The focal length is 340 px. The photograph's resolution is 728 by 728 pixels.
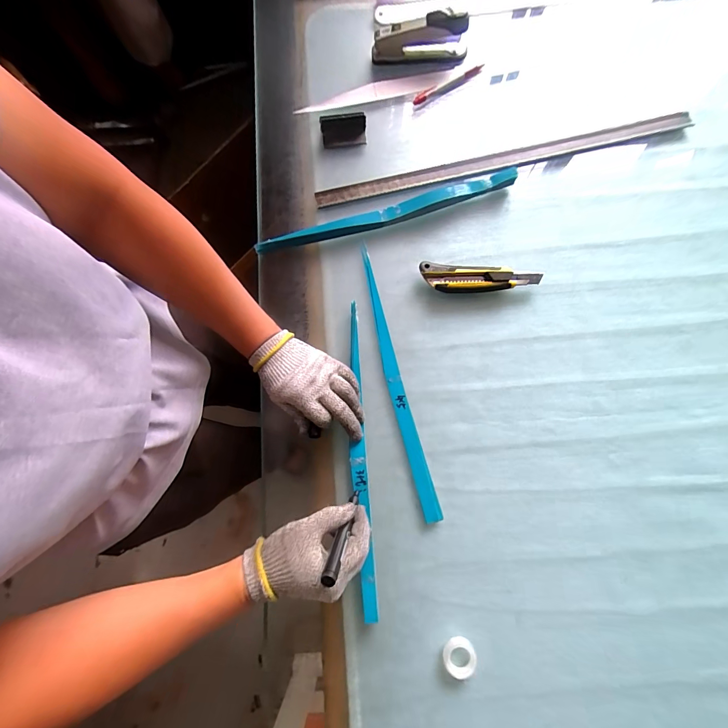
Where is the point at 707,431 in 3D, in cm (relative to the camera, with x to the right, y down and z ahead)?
(44.7, 8.7, 44.6)

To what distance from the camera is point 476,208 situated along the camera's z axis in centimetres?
49.7

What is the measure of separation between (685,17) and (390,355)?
0.976 metres

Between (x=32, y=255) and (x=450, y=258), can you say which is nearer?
(x=32, y=255)

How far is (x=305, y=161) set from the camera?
0.528m

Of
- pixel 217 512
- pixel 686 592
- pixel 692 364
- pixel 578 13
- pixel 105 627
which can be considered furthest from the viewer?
pixel 217 512

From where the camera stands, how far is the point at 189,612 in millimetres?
309

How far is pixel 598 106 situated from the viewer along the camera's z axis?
32.75 inches

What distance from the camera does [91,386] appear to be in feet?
0.807

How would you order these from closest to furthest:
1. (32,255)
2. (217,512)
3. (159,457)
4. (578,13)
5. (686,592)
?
1. (32,255)
2. (159,457)
3. (686,592)
4. (578,13)
5. (217,512)

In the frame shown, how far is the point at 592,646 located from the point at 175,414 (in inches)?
21.83

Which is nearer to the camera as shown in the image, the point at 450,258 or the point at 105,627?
the point at 105,627

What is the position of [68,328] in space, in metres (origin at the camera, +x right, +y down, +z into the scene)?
(-0.195, -0.023, 0.226)

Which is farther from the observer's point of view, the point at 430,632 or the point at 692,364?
the point at 692,364

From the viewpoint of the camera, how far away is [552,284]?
48.6 centimetres

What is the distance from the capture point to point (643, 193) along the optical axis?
1.675ft

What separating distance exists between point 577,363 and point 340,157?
463 millimetres

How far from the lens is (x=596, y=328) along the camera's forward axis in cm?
47.5

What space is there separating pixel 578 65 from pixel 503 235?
0.571 metres

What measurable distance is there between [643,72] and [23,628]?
1.384 meters

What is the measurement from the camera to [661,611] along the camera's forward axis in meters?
0.410

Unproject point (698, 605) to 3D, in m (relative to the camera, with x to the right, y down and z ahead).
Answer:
(0.400, 0.288, 0.410)

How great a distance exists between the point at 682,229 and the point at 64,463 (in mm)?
756
